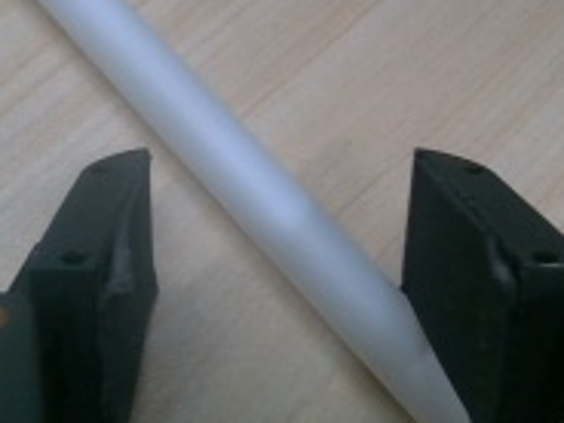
Now find how far the surface at (237, 225) is from the surface at (19, 7). I need it in cm. Round it. Answer: Somewhere around 6 cm.
Check which of the surface at (525, 41) and the surface at (455, 338) is farther from the camera. Answer: The surface at (525, 41), by depth.
what depth is the white tube at (182, 108) at
I need it in cm. Round it. If it isn't there, say 'n/a'. Answer: Depth: 12 cm.
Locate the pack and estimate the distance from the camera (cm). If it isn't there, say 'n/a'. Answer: n/a
